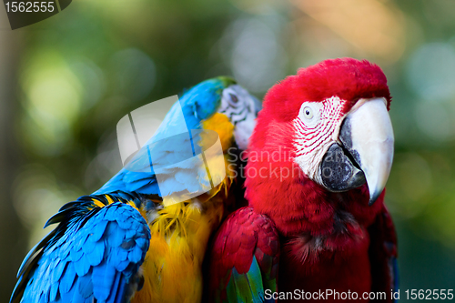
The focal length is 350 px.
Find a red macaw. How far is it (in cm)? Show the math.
Pixel: (314, 193)
Endpoints: (285, 298), (352, 60)
Span in pixels = sqrt((352 - 285)^2 + (298 - 60)^2) = 247 px
Real span ≈ 21.8 cm
Depth = focal length * real span / span in pixels = 350 * 21.8 / 247 = 30.9 cm
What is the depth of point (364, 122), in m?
0.270
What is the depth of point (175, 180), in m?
0.334
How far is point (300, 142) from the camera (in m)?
0.306
